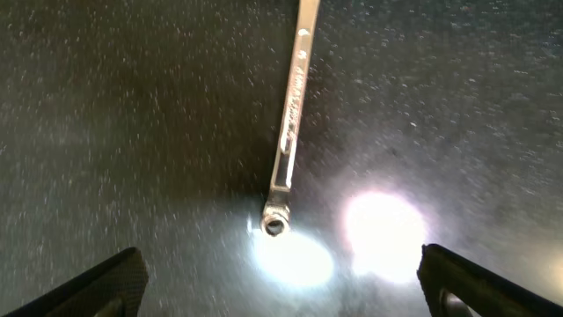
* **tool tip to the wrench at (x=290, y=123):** 113 millimeters
